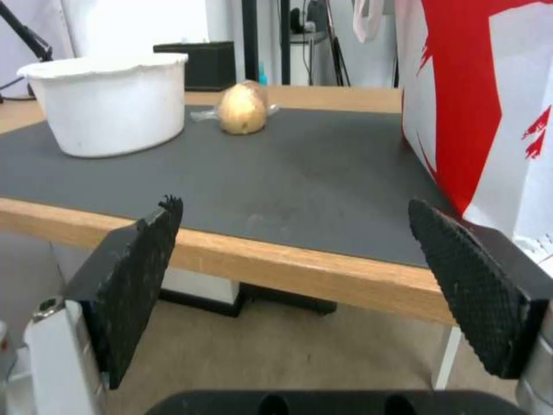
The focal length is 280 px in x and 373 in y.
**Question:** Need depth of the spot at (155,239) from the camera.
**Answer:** Its depth is about 10.4 cm.

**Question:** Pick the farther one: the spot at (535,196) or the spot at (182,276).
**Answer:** That's the spot at (182,276).

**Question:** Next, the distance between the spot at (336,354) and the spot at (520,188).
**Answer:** Just about 101.3 cm.

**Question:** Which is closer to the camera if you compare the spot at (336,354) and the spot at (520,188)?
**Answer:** the spot at (520,188)

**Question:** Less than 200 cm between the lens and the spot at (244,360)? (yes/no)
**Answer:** yes

